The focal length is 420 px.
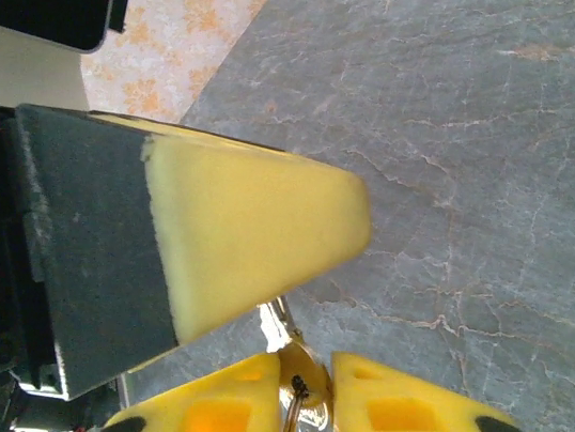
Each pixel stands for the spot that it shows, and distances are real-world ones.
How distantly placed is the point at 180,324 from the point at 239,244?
1.6 cm

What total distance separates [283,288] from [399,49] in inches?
11.48

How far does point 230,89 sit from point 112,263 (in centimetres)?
44.6

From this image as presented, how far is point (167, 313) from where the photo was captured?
2.69 inches

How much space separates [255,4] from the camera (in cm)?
59.6

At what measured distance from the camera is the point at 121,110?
0.594 metres

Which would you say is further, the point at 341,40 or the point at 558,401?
the point at 341,40

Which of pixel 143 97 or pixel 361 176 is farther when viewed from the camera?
pixel 143 97

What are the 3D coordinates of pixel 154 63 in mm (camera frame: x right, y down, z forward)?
(-183, -210, 582)

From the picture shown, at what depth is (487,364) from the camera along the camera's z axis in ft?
0.610

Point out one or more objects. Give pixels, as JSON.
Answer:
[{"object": "key", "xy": [280, 325]}]

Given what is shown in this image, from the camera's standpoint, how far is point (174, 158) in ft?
0.218

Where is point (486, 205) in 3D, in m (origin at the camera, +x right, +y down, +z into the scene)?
(0.106, -0.005, 0.216)

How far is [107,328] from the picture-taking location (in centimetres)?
7.5

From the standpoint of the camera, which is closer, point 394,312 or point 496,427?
point 496,427

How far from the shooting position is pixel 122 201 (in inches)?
2.77

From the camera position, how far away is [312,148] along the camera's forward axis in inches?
13.34

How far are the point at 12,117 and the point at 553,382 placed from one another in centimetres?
20.5
